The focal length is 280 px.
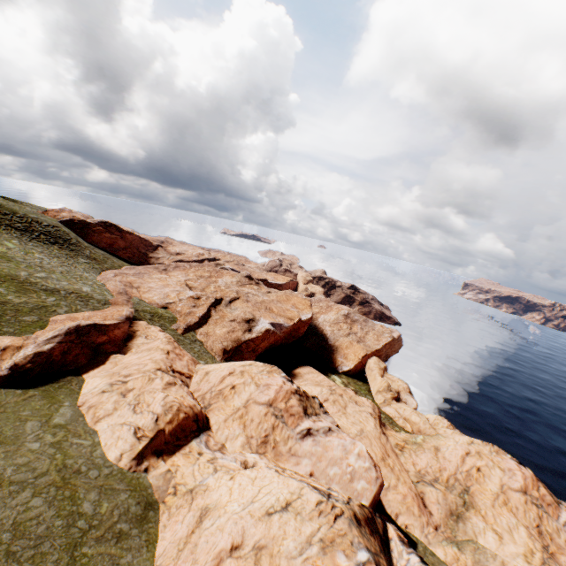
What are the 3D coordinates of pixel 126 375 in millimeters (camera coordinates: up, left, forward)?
(-7485, 12643, 22922)

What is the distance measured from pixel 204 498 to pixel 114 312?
80.6 feet

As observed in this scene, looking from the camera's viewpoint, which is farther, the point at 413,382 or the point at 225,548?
the point at 413,382

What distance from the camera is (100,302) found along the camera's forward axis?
1416 inches

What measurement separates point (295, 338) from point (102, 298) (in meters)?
34.6

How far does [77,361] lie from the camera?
947 inches

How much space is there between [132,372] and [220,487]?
12.9 metres

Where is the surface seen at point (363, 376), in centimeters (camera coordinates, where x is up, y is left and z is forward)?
(-1928, -1654, 5847)

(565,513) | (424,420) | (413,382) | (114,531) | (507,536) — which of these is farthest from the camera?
(413,382)

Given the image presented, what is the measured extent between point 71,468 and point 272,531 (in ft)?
36.3

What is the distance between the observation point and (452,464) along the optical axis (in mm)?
28625

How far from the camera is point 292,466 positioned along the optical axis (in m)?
20.7

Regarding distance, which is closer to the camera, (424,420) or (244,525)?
(244,525)

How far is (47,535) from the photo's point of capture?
38.2 ft

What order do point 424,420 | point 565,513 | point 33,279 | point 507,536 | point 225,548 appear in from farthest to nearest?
point 424,420
point 33,279
point 565,513
point 507,536
point 225,548

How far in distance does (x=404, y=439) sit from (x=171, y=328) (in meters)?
32.2

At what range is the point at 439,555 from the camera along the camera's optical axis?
20.9 meters

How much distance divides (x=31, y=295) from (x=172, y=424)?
23.8 m

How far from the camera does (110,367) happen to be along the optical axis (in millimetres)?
25031

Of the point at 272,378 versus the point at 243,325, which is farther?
the point at 243,325

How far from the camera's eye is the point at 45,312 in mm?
28391

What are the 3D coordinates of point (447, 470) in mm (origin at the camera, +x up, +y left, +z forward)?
(-18749, -16367, 28234)

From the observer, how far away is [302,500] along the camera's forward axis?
1305cm
